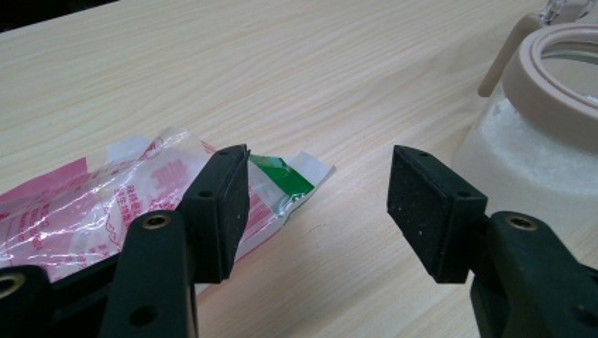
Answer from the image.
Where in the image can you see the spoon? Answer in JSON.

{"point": null}

